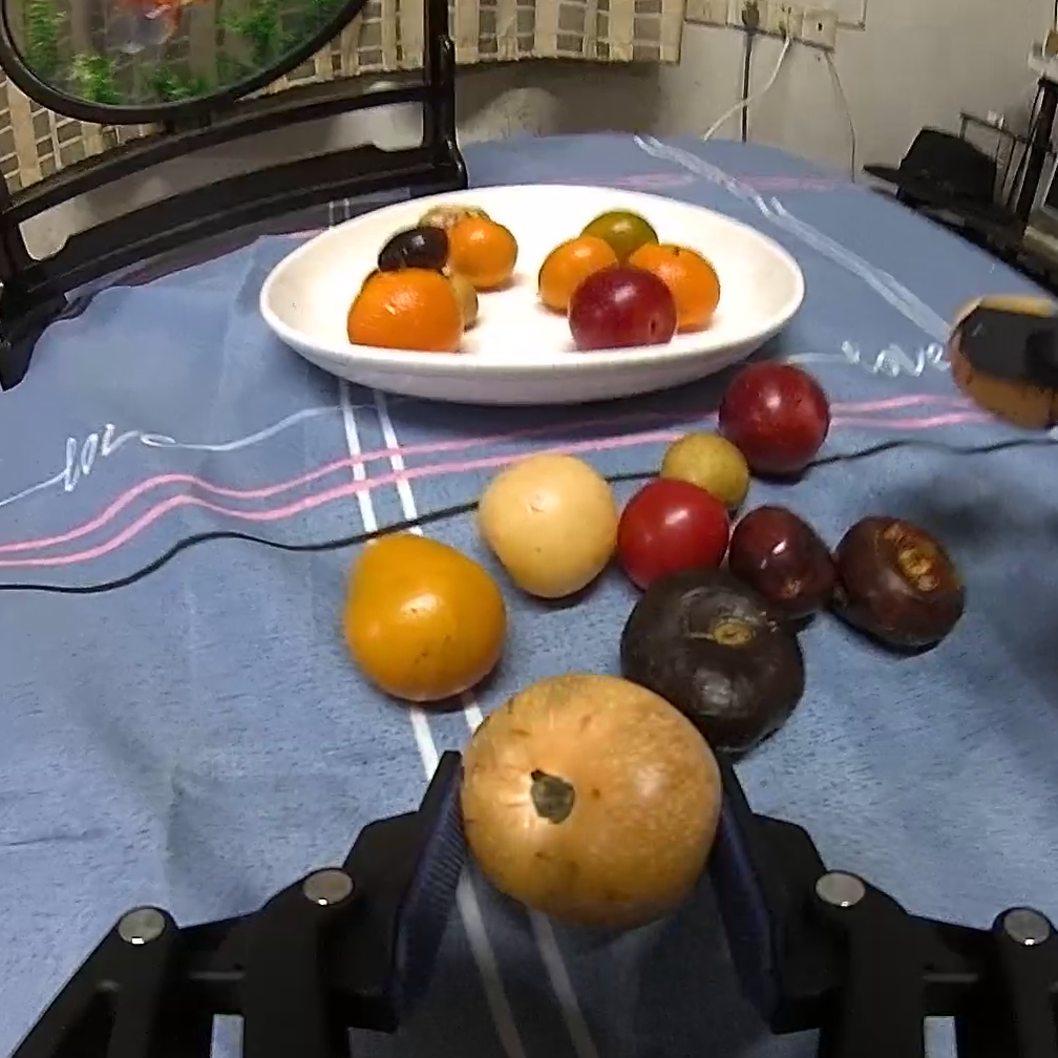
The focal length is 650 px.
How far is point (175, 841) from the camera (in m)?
0.12
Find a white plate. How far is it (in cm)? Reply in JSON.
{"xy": [503, 373], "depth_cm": 19.4}
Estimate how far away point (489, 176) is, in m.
0.45
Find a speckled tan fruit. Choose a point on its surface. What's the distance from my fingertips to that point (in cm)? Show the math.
Where the fingertips would meet: pixel (580, 768), depth ≈ 13.1 cm
Speckled tan fruit: pixel (590, 804), depth ≈ 9.2 cm
Ahead = object depth - fingertip depth = 9.2 - 13.1 = -3.9 cm
Right of the fingertips ≈ 0.1 cm
Down from the fingertips ≈ -0.5 cm
Distance = √(ahead² + right² + down²) = √((-3.9)² + 0.1² + (-0.5)²) = 3.9 cm
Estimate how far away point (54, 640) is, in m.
0.15
